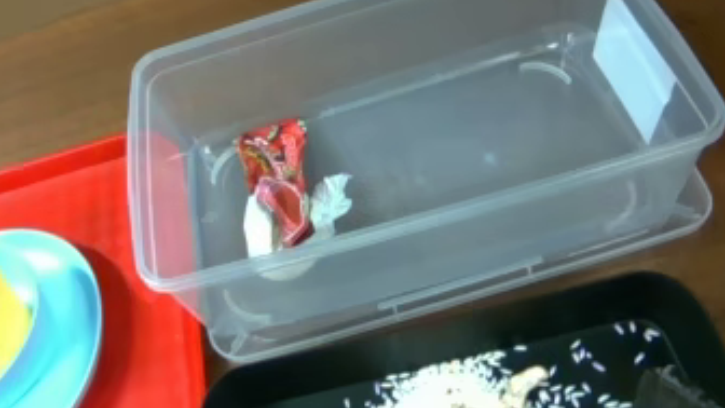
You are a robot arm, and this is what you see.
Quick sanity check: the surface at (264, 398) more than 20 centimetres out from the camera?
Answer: yes
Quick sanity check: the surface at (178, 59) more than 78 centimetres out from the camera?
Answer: no
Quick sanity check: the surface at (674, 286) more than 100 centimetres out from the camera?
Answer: no
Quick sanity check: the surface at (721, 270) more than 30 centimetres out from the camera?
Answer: yes
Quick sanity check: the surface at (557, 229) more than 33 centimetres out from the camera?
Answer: yes
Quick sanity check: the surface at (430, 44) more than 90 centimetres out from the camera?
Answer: no
